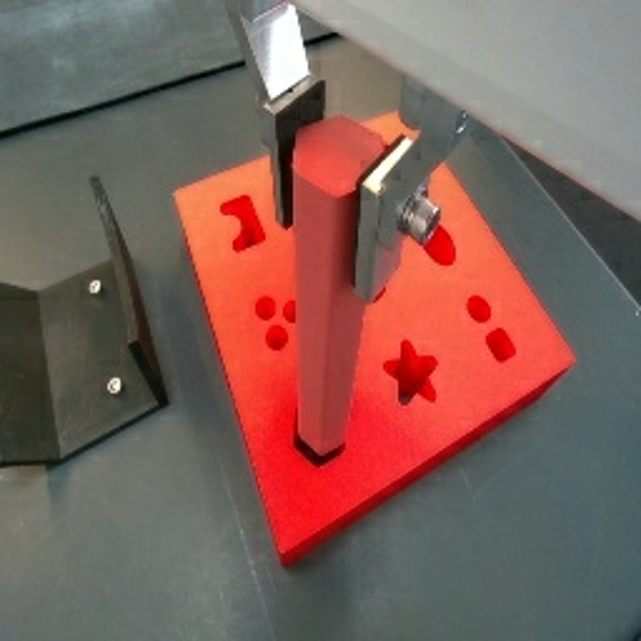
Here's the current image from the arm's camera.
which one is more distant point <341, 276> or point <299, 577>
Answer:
point <299, 577>
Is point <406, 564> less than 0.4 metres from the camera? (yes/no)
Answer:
yes
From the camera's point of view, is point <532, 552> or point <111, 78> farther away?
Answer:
point <111, 78>
